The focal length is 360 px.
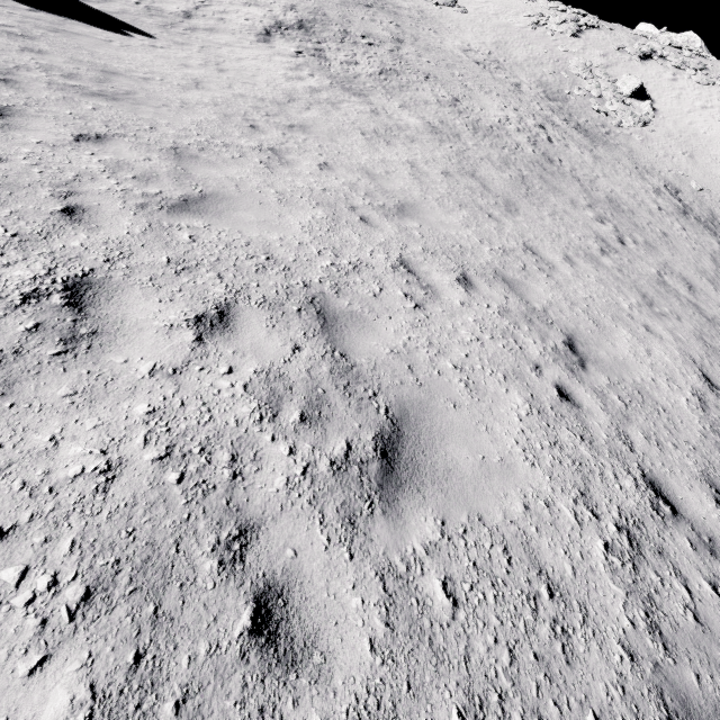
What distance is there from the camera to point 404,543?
7.88 ft

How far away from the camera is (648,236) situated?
12.7 m

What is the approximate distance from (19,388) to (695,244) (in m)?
20.8

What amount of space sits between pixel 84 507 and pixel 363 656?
1653mm

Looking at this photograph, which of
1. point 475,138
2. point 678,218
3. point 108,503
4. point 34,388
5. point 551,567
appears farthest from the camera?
point 678,218

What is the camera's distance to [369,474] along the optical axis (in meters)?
2.69

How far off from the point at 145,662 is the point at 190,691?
0.76ft

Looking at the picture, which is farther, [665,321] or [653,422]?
[665,321]

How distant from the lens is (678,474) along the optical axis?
4.18m

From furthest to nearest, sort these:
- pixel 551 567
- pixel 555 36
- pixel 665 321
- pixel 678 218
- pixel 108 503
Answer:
pixel 555 36 > pixel 678 218 > pixel 665 321 > pixel 551 567 > pixel 108 503

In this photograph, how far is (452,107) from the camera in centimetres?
1606

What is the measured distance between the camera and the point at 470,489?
295cm

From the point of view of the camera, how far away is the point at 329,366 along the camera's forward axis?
338 cm

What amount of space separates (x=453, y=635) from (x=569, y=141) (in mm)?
24935

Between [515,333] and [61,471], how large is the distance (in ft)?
16.9

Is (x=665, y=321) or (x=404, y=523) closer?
(x=404, y=523)

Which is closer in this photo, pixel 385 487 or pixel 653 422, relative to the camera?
pixel 385 487

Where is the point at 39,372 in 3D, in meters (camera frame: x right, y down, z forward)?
(-2.08, 0.08, 2.33)

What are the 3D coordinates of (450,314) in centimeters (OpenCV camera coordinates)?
(125, -63, 497)

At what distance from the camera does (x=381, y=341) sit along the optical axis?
4.00 meters

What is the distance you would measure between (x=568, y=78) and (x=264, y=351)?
41505 millimetres

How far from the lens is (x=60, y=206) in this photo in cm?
370

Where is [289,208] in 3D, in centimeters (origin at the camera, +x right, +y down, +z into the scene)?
(-111, -239, 568)
